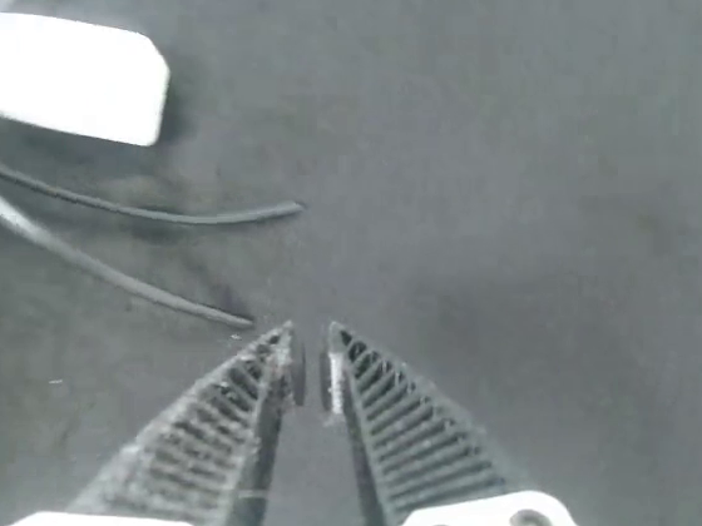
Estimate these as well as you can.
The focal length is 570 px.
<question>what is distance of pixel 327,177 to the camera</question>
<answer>~20.2 cm</answer>
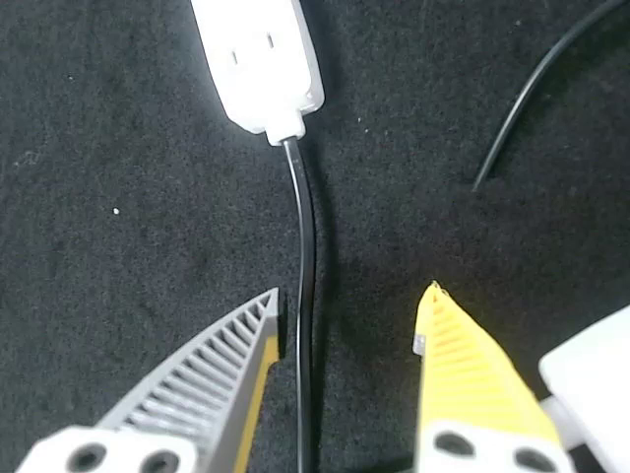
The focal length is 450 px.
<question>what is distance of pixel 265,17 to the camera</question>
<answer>~13.0 cm</answer>
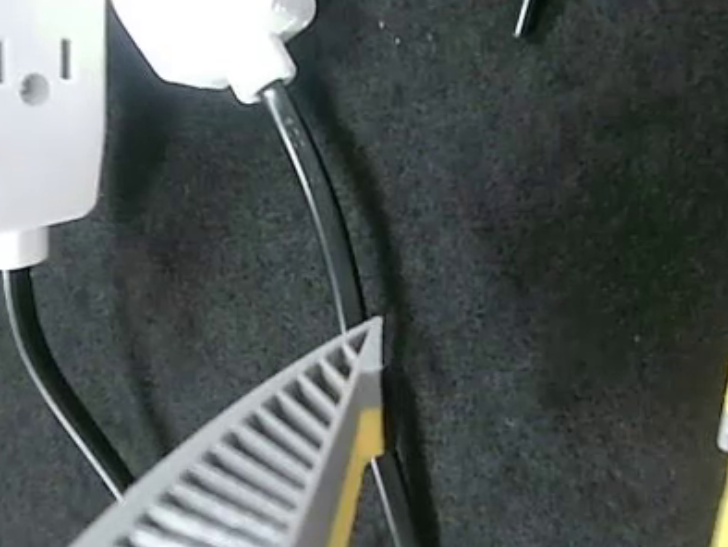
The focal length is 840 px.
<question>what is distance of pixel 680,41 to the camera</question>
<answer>~13.0 cm</answer>
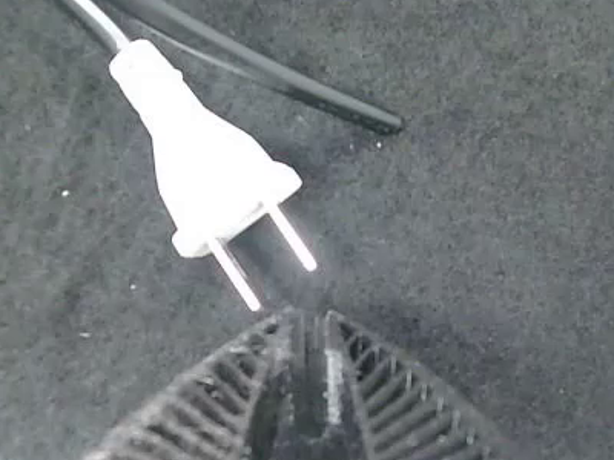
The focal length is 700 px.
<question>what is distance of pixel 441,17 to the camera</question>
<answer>~13.7 cm</answer>
